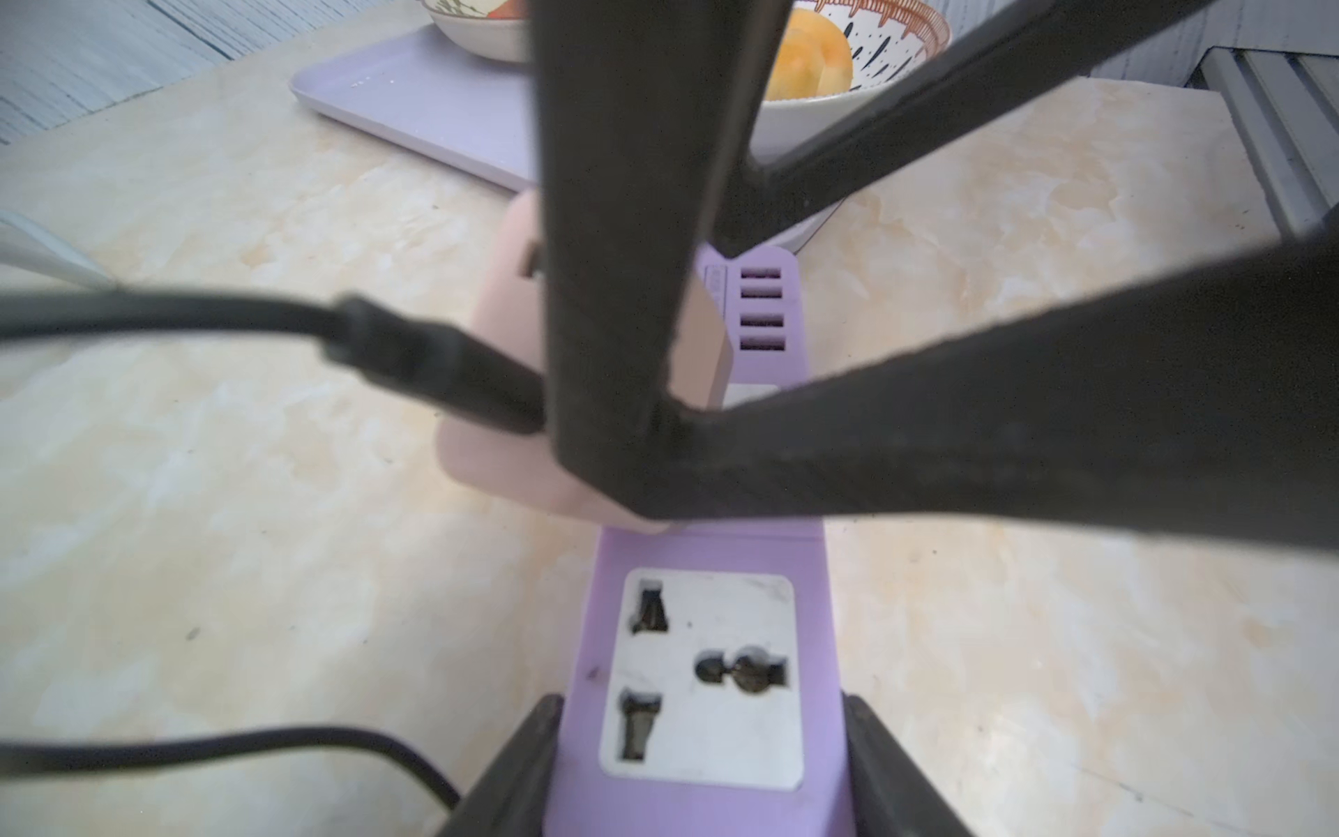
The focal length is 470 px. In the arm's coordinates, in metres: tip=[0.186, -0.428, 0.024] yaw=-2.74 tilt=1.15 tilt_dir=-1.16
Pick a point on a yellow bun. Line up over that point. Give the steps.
Yellow bun: at (811, 71)
Where the gripper would land: (677, 694)
Error right in the picture ≈ 0.064 m
Error up in the picture ≈ 0.239 m
Picture right, in the arm's axes = (cos(yaw), sin(yaw)) = (cos(-2.74), sin(-2.74)) = (-0.920, -0.391)
Picture up, in the arm's axes = (-sin(yaw), cos(yaw)) = (0.391, -0.920)
Move = error right × picture right + error up × picture up = 0.064 × (-0.920, -0.391) + 0.239 × (0.391, -0.920) = (0.035, -0.245) m
Goal = tip + move = (0.186, -0.428) + (0.035, -0.245) = (0.221, -0.673) m
Distance to move = √(0.035² + (-0.245)²) = 0.247 m
Lined up already (within 0.02 m)? 0.247 ≥ 0.02, so no
